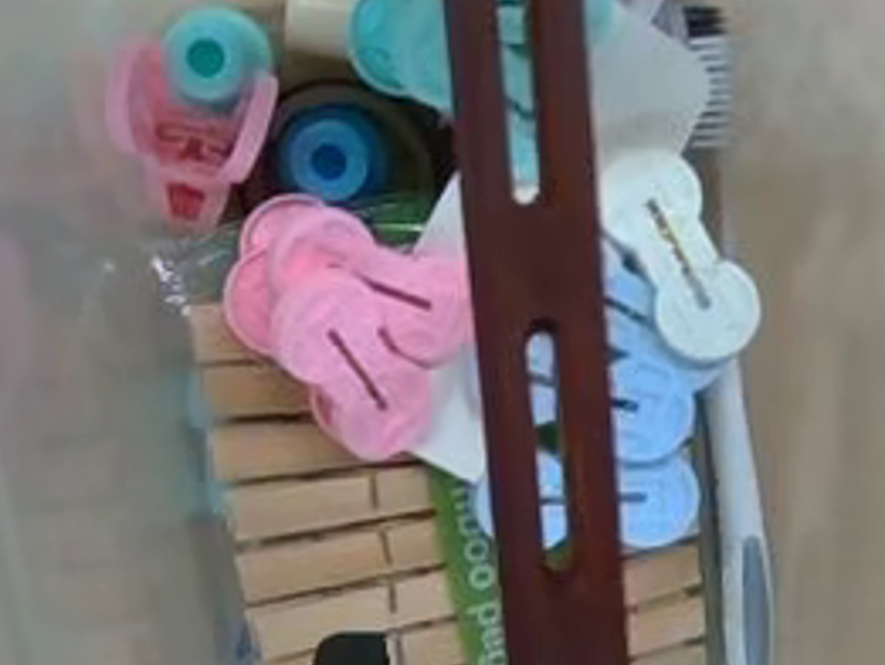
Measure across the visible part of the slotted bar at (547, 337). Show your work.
Real span: about 1.7 cm
Edge pixels: (478, 343), (603, 334)
Span in the image = sqrt((603 - 478)^2 + (343 - 334)^2) = 125 px
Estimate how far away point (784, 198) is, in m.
0.349
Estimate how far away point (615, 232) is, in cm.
30.6
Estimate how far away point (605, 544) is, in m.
0.185
